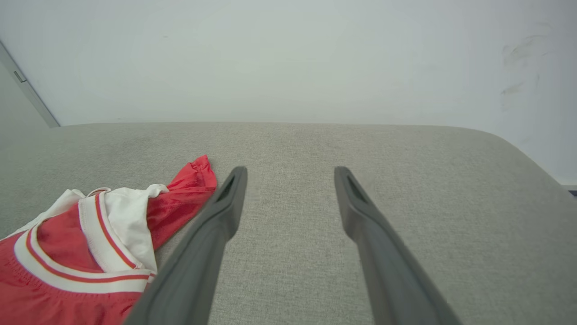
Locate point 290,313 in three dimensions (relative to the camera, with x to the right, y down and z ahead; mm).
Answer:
(2, 130, 185)

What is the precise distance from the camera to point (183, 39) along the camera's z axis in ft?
1.764

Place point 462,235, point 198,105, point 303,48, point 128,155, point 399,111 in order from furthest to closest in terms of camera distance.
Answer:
point 198,105 > point 399,111 > point 303,48 > point 128,155 > point 462,235

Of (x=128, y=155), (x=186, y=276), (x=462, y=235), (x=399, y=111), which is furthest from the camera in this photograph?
(x=399, y=111)

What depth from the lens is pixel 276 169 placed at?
324 mm

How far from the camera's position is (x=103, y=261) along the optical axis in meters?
0.190

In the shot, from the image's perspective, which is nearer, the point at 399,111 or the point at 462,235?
the point at 462,235

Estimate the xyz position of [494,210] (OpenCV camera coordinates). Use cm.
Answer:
(24.7, 6.0, 25.3)

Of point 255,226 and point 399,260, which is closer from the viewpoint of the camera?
point 399,260

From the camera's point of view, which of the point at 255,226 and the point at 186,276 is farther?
the point at 255,226

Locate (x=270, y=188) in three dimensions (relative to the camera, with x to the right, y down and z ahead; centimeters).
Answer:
(-2.3, 3.6, 29.3)

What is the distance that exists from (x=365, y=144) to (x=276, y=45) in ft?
1.072

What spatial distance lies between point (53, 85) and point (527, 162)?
1.205 m

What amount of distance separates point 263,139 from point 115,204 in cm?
23.6

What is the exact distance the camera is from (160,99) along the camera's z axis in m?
0.642

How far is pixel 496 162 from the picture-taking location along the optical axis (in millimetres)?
327

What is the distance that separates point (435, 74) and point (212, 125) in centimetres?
52.8

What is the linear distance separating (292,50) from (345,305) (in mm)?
511

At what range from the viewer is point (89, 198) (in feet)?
0.755

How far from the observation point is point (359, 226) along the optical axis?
0.265 feet

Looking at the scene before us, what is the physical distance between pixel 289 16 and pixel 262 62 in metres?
0.119

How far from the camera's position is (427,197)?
272 millimetres

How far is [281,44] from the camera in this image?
51.7 cm
